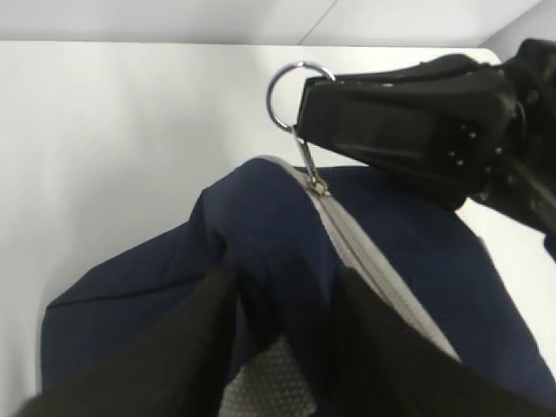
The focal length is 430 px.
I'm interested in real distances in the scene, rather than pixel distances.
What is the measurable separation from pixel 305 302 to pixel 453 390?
4.3cm

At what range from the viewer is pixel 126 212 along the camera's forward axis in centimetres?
30.8

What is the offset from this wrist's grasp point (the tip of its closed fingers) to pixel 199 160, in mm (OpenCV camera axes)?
(-68, -60, 234)

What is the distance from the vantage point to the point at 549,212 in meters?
0.14

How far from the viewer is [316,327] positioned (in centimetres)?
9.9

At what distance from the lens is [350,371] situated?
93mm

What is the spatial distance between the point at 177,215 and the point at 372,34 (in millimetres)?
332

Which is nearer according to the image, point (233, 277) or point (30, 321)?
point (233, 277)

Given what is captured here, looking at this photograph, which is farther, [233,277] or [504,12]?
[504,12]

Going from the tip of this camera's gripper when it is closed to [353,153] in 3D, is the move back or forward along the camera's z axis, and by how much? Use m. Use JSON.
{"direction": "forward", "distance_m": 0.036}

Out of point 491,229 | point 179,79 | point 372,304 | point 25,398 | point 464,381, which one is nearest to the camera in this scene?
point 464,381

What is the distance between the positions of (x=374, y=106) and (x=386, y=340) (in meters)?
0.09

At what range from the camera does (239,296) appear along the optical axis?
11.0cm

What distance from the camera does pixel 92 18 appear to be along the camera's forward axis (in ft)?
1.07

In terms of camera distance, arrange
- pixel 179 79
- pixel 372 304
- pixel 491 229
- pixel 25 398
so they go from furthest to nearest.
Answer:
pixel 491 229, pixel 179 79, pixel 25 398, pixel 372 304

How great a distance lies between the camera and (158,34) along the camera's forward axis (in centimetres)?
37.0

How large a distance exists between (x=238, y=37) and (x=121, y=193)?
200mm

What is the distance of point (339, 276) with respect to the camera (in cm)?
11.0

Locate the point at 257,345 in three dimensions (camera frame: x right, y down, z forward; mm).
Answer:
(-5, 35, 100)

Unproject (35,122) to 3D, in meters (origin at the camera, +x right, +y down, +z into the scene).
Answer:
(-0.170, -0.050, 0.301)

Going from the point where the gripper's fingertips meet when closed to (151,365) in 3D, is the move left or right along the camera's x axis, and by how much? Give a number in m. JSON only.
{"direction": "left", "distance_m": 0.022}

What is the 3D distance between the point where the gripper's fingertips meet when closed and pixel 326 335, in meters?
0.02

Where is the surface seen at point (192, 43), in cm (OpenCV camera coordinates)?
(-8.0, -14.0, 40.0)

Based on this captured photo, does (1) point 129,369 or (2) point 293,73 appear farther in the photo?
(2) point 293,73

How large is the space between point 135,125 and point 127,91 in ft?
0.10

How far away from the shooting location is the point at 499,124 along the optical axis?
0.14 meters

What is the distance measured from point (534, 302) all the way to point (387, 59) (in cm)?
34.1
